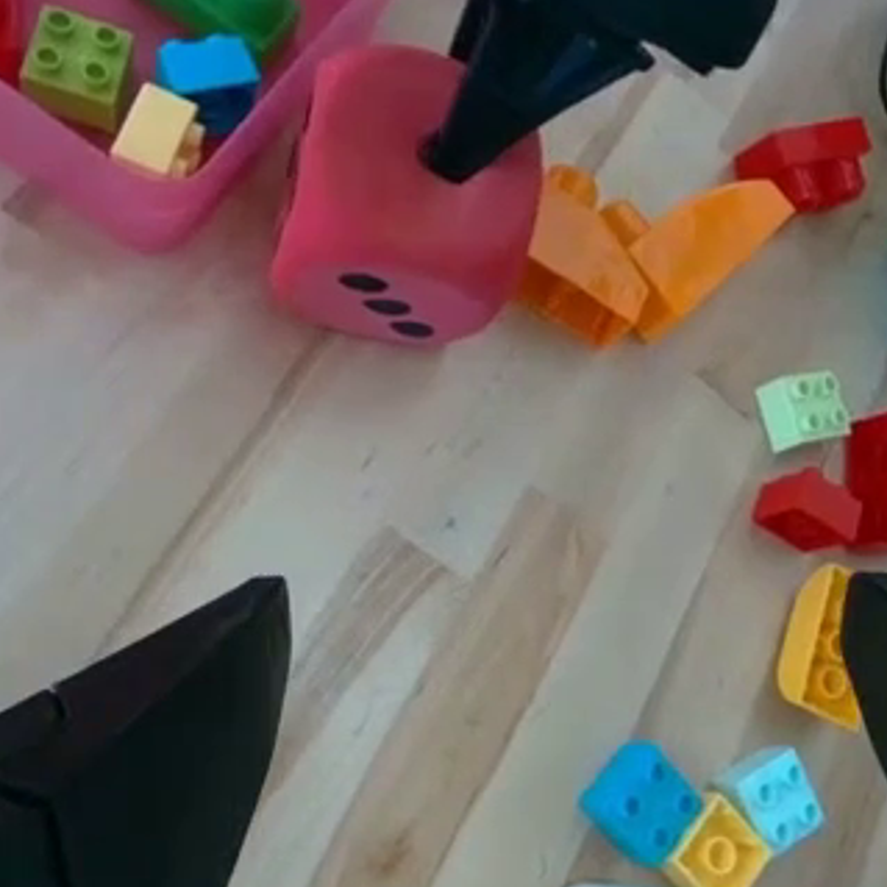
[request] Find the true width of the blue brick seen at (640, 802).
[reply] A grasp on the blue brick seen at (640, 802) requires a jaw opening of about 1.4 in.
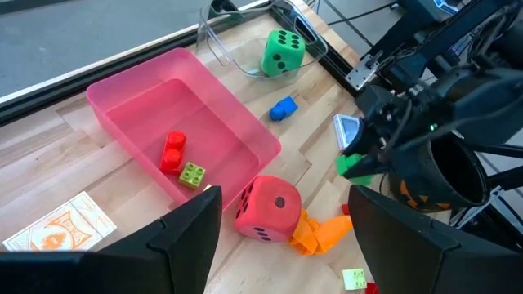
[request] Find the true width of the small yellow-green brick seen at (191, 175).
[reply] A grasp on the small yellow-green brick seen at (191, 175) requires a jaw opening of about 1.3 in.
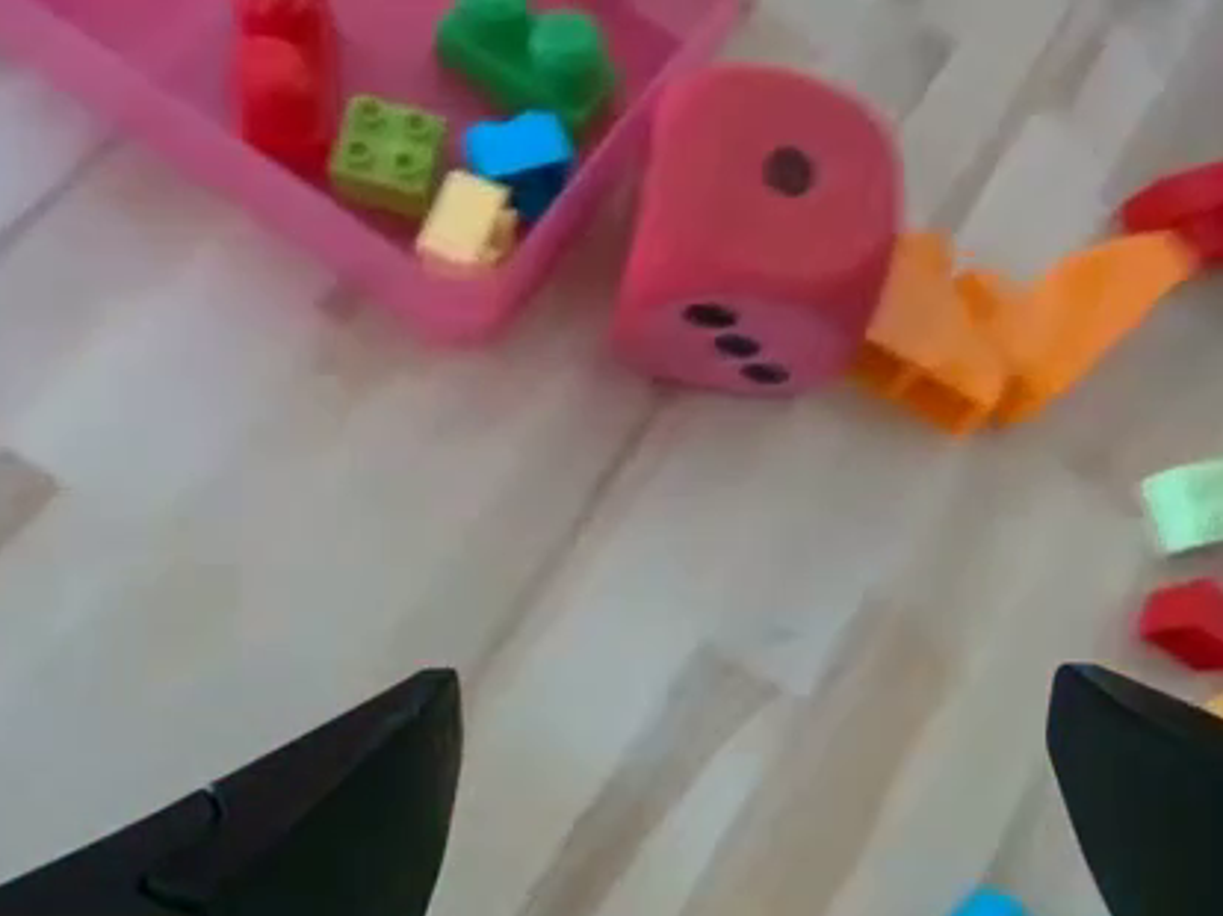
[request] Find the true width of the red die seen at (769, 187).
[reply] A grasp on the red die seen at (769, 187) requires a jaw opening of about 3.0 in.
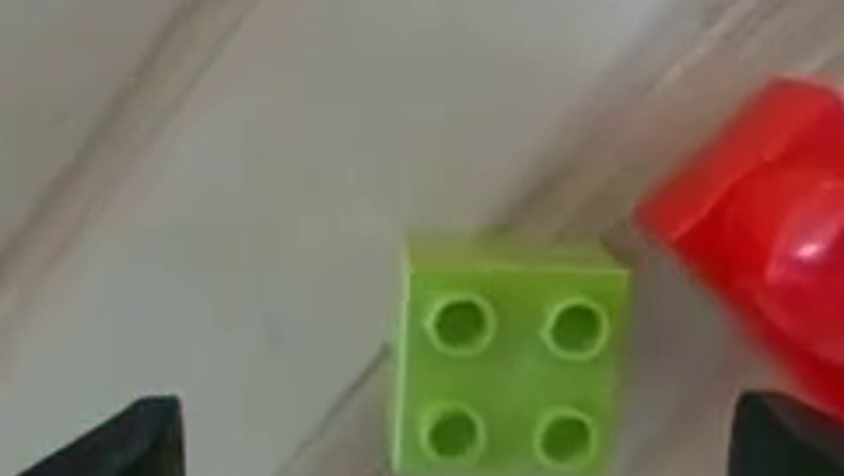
[request] Find the true width of the small lime-green studded plastic brick seen at (513, 313).
[reply] A grasp on the small lime-green studded plastic brick seen at (513, 313) requires a jaw opening of about 1.2 in.
